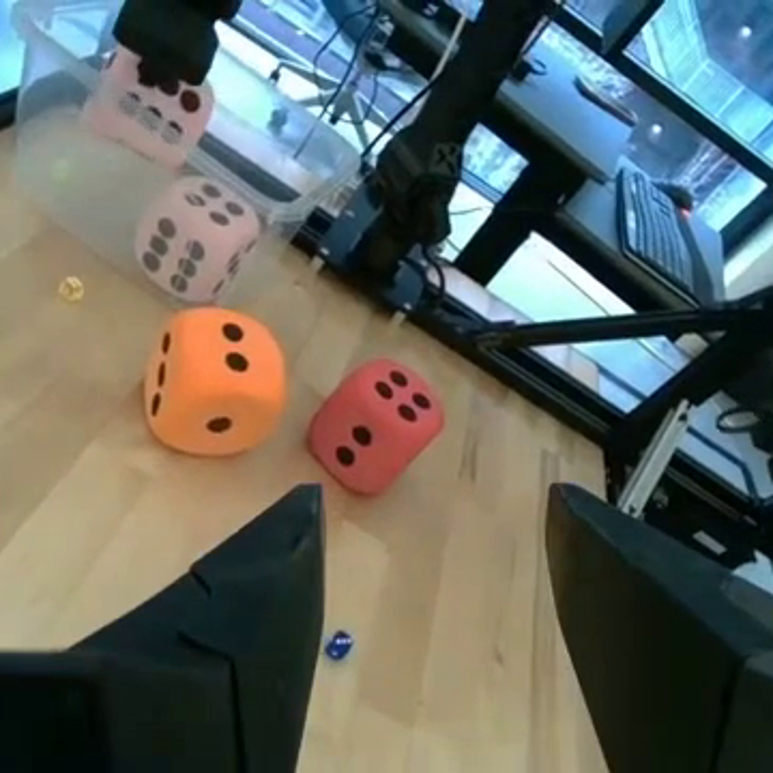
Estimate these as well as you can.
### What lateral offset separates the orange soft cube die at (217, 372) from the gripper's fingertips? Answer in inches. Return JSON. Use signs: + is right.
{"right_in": -4.3}

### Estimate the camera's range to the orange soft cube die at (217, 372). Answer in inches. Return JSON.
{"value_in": 18.1}

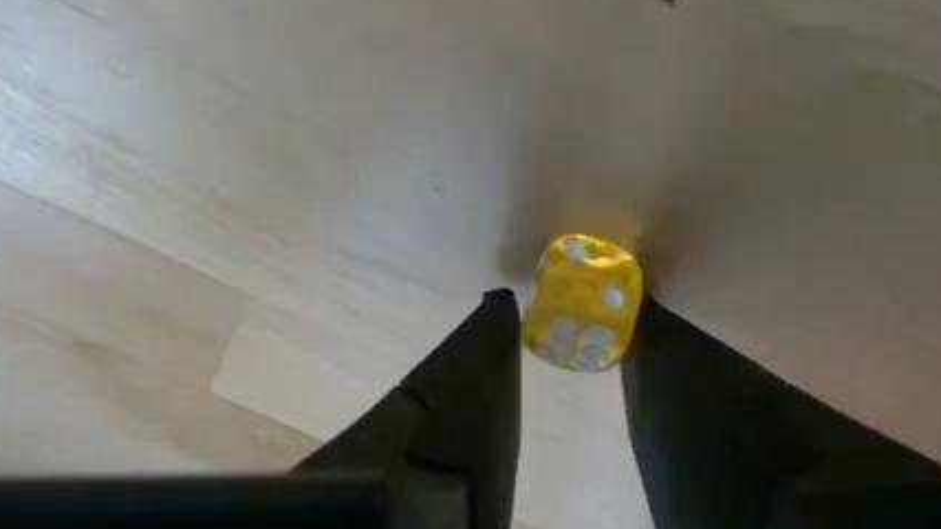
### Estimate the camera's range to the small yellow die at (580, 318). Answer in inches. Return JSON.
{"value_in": 3.8}

